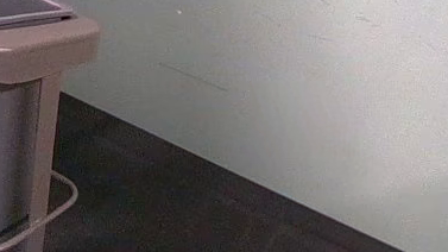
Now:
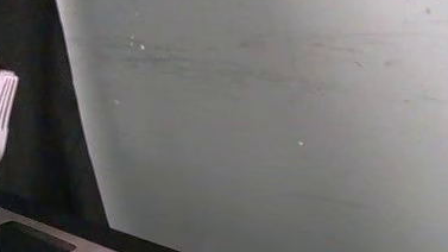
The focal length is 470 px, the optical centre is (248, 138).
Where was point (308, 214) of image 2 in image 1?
[167, 87]
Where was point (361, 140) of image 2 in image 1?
[239, 23]
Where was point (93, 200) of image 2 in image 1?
out of view
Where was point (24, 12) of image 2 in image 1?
out of view
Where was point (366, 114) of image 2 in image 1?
out of view
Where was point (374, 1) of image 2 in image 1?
out of view
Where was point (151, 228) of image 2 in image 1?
out of view
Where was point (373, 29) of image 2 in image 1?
out of view
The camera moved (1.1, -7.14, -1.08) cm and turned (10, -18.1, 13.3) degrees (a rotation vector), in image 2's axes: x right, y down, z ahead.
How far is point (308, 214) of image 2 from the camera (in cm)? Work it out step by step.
In image 1: (167, 87)
Lens distortion: small
Corrected for the turn = (167, 87) rotated by (-10, 18.1, -13.3) degrees = (316, 172)
Parallax in y = 172 - 214 = -42 px
Pixels from centre = 172 - 138 = 34 px
Depth = (focal length * move down - pixels from centre * move ahead) / parallax = (470 * (-7.14) - 34 * (-1.08)) / (-42) = (-3355.8 - (-36.72)) / (-42) = -3319.08 / (-42) = 79.0 cm
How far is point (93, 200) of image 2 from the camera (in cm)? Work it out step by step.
In image 1: out of view, so can't triangulate
Estimated depth ≈ 92.6 cm
